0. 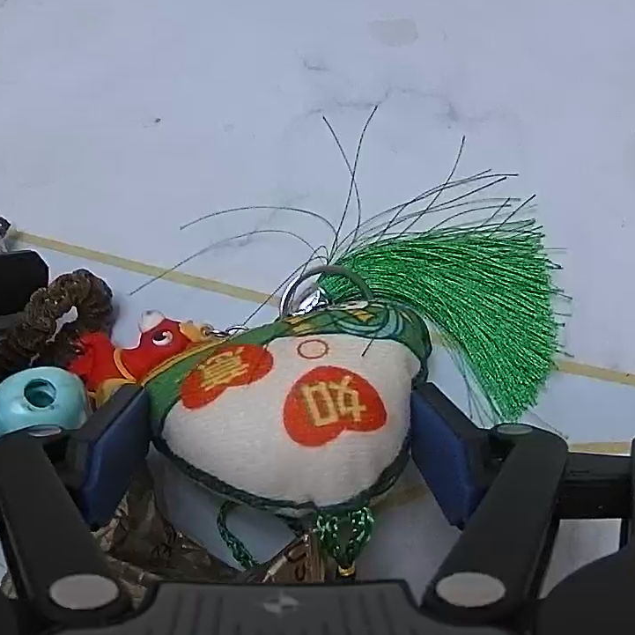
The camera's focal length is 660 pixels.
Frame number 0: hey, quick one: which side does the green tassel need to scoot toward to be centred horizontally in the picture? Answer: left
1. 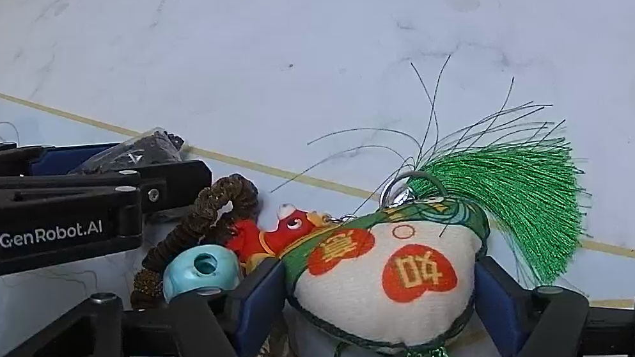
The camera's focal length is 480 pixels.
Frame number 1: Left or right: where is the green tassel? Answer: right
